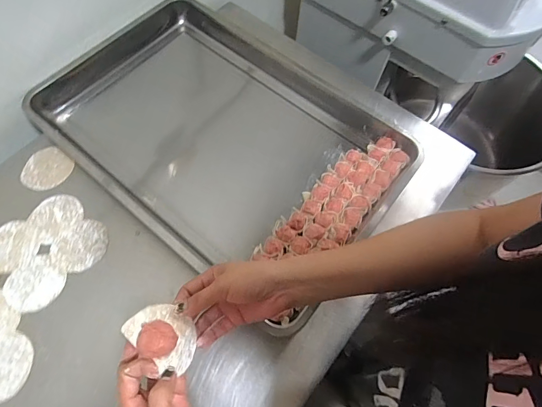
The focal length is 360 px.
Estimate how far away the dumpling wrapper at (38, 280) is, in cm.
51.9
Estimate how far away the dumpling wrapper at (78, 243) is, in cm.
55.0
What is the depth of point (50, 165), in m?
0.605
